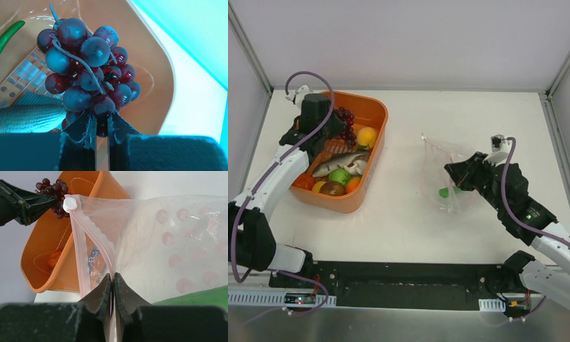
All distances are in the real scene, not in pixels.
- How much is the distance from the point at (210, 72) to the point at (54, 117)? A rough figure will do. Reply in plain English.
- A string stretched from the point at (210, 72) to the point at (54, 117) would measure 0.66 m.
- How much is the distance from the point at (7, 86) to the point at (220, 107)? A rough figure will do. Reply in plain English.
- A string stretched from the point at (7, 86) to the point at (220, 107) would measure 0.82 m.
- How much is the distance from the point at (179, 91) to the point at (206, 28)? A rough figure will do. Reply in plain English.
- A string stretched from the point at (179, 91) to the point at (206, 28) would measure 0.21 m.
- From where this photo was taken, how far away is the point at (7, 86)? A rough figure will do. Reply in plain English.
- The depth of the point at (7, 86) is 0.25 m.
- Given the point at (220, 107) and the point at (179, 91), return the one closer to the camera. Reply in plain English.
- Checking the point at (220, 107) against the point at (179, 91), the one with less depth is the point at (179, 91).
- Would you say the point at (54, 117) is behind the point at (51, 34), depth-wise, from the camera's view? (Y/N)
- Y.
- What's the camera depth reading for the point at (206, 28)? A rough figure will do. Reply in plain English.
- The point at (206, 28) lies at roughly 0.48 m from the camera.
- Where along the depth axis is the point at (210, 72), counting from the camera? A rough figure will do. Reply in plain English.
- The distance between the lens and the point at (210, 72) is 0.67 m.
